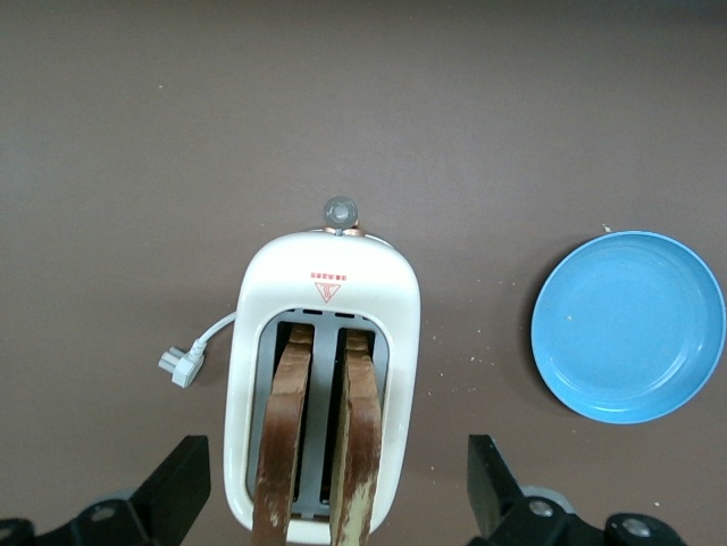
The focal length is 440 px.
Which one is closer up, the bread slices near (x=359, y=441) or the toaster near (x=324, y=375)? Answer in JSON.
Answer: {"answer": "bread slices"}
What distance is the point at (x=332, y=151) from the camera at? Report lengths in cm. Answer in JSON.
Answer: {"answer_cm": 44.3}
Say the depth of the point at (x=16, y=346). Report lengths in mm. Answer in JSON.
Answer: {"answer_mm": 454}
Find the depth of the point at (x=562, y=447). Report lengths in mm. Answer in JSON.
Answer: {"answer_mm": 477}
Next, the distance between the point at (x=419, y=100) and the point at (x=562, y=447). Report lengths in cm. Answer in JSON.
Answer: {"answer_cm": 39.8}
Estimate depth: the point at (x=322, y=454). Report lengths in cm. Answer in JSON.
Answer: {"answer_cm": 30.6}
